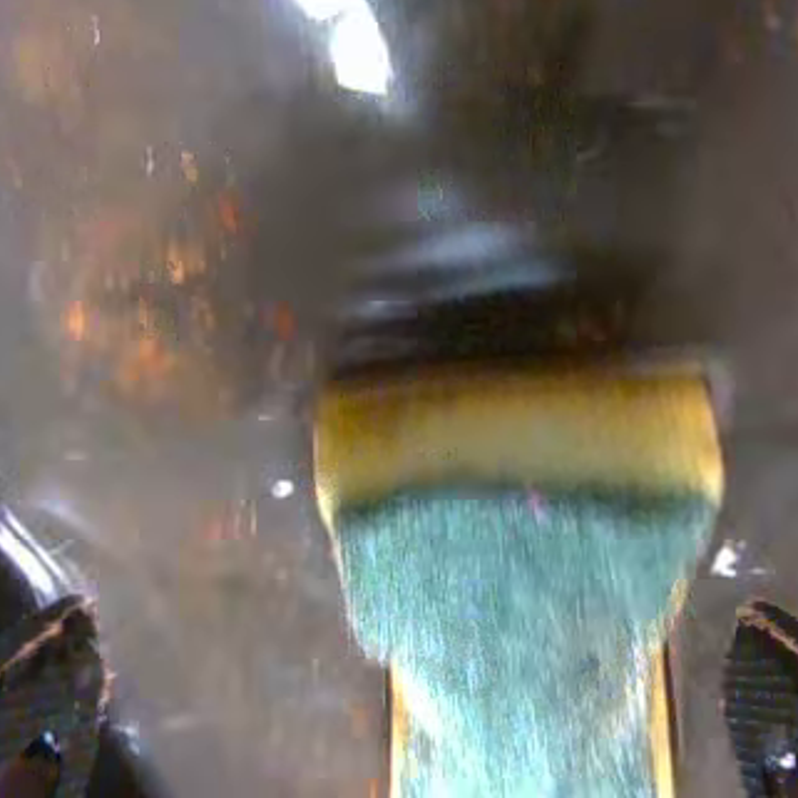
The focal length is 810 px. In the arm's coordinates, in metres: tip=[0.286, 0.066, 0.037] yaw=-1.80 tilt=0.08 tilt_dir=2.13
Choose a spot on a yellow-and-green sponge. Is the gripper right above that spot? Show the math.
Yellow-and-green sponge: at (518, 553)
Spot straight below the gripper: (415, 564)
Error right in the image ≈ 0.014 m
Error up in the image ≈ 0.003 m
Image right, in the arm's axes = (cos(yaw), sin(yaw)) = (cos(-1.80), sin(-1.80)) = (-0.227, -0.974)
Image up, in the arm's axes = (-sin(yaw), cos(yaw)) = (0.974, -0.227)
Move = error right · image right + error up · image up = 0.014 · (-0.227, -0.974) + 0.003 · (0.974, -0.227) = (0.000, -0.014) m
New position = tip + move = (0.286, 0.066) + (0.000, -0.014) = (0.286, 0.052) m
Length of the move = √(0.000² + (-0.014)²) = 0.014 m
Lined up (within 0.02 m)? 0.014 < 0.02, so yes
